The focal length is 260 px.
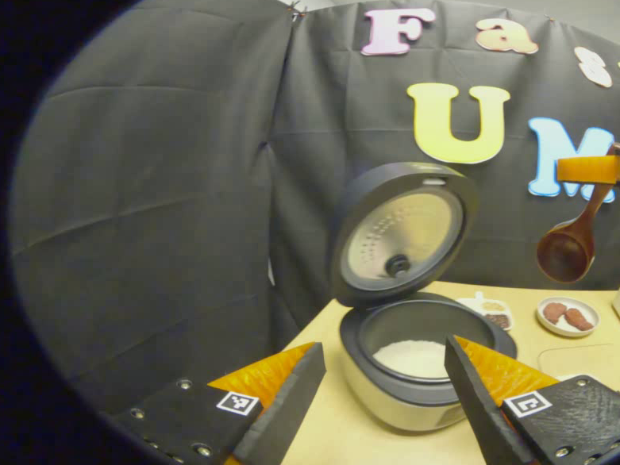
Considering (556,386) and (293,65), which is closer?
(556,386)

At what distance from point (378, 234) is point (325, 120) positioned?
0.728 metres

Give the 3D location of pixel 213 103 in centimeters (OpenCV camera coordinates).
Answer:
(-38.3, -50.0, 75.5)

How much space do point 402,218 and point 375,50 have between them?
897 millimetres

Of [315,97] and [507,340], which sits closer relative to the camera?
[507,340]

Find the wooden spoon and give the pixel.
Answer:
[565, 254]

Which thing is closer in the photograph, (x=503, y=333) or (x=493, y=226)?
(x=503, y=333)

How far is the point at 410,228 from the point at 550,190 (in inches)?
27.24

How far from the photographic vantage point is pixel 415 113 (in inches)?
29.48

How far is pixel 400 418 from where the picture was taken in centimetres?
25.4

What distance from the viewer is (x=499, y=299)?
0.637 metres

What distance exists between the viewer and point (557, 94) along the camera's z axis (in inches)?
17.22

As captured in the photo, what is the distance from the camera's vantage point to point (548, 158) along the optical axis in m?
0.542

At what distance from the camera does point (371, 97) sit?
31.91 inches

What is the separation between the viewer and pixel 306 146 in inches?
36.93

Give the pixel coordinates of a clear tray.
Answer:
(583, 358)

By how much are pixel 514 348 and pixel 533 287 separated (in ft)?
2.229

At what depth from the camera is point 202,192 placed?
0.801 m

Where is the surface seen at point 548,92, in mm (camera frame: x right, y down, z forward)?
(787, -601, 460)

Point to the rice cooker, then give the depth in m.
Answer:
(408, 402), 0.229 m
